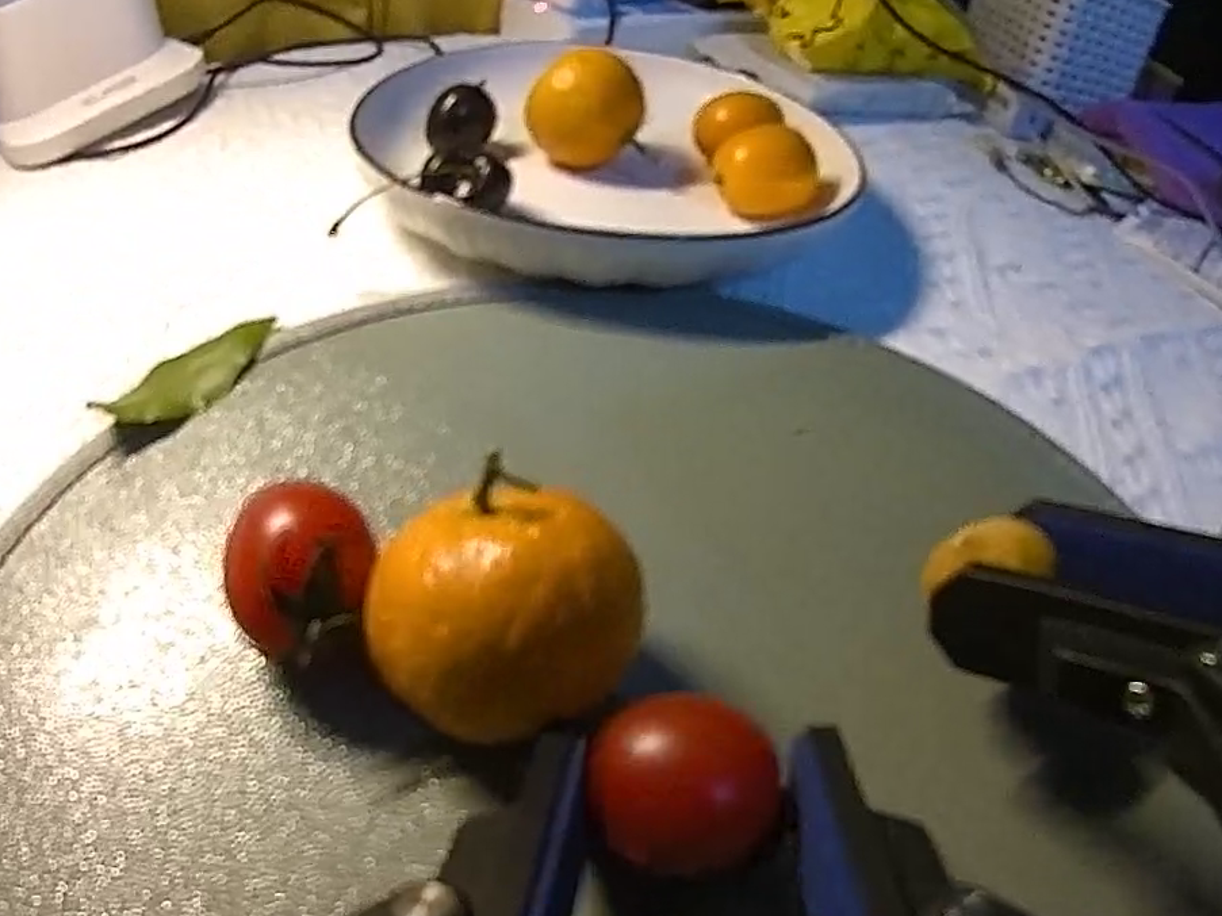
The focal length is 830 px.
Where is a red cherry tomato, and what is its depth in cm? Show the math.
Position in the image: (680, 774)
Endpoints: (587, 784), (780, 784)
Span in pixels = 780 - 587 = 193 px
Physical span ≈ 2.6 cm
Depth = focal length × physical span / span in pixels = 830 × 2.6 / 193 = 11.2 cm
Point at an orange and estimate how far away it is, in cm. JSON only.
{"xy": [506, 604], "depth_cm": 11.3}
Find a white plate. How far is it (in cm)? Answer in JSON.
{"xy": [605, 237], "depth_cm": 20.1}
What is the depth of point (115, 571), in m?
0.141
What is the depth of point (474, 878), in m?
0.086
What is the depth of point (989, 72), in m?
0.347
